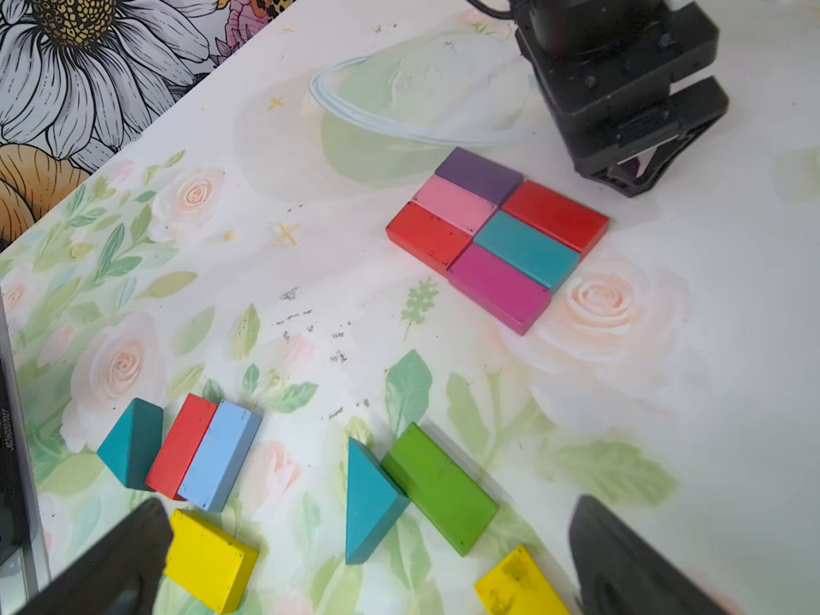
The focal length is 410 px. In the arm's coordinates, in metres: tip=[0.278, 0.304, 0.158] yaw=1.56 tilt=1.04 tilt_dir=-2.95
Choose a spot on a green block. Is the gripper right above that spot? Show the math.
Green block: pixel (437, 488)
Spot straight below the gripper: (456, 533)
Gap right in the image ≈ -0.007 m
Gap up in the image ≈ 0.019 m
Image right, in the arm's axes = (cos(yaw), sin(yaw)) = (cos(1.56), sin(1.56)) = (0.011, 1.000)
Image up, in the arm's axes = (-sin(yaw), cos(yaw)) = (-1.000, 0.011)
Move = gap right × image right + gap up × image up = -0.007 × (0.011, 1.000) + 0.019 × (-1.000, 0.011) = (-0.019, -0.007) m
New position = tip + move = (0.278, 0.304) + (-0.019, -0.007) = (0.259, 0.297) m
Distance to move = √((-0.019)² + (-0.007)²) = 0.02025 m
Lined up (within 0.02 m)? 0.02025 ≥ 0.02, so no
